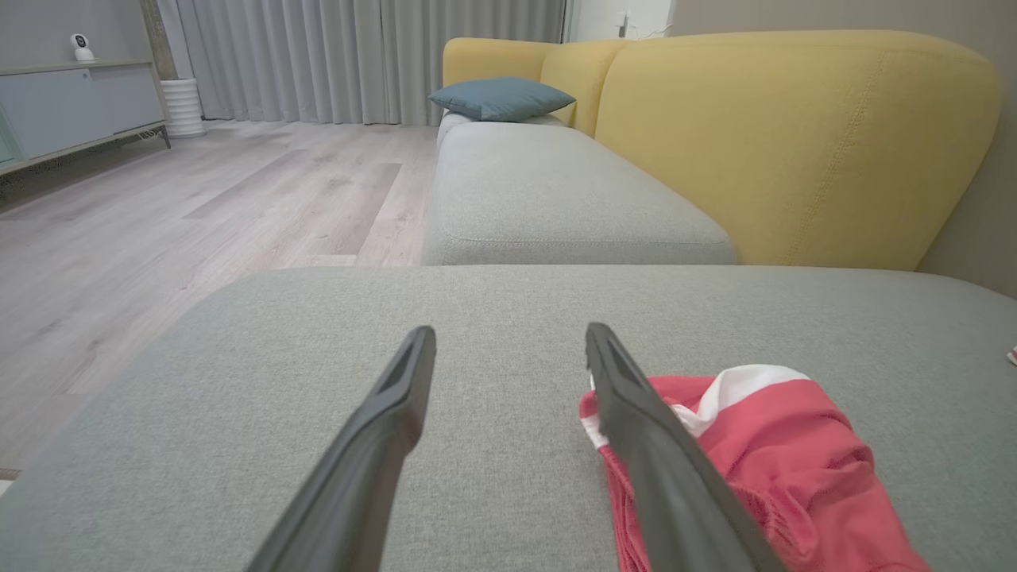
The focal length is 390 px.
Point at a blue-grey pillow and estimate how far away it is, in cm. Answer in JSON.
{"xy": [499, 98], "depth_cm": 157.3}
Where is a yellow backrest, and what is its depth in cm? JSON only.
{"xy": [817, 132], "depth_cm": 58.1}
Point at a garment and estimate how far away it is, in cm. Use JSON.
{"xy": [785, 450], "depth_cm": 20.3}
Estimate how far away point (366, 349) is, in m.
0.316
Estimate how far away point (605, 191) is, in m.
0.759
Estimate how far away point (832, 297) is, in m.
0.427
